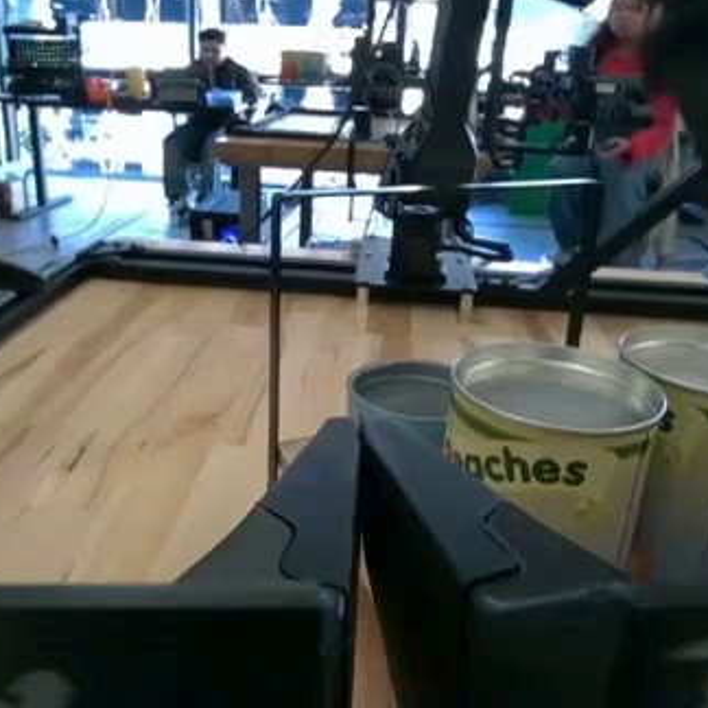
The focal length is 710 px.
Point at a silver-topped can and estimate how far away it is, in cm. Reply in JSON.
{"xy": [556, 414], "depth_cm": 23.5}
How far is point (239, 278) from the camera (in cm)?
78.4
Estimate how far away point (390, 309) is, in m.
0.73
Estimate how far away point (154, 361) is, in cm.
59.8
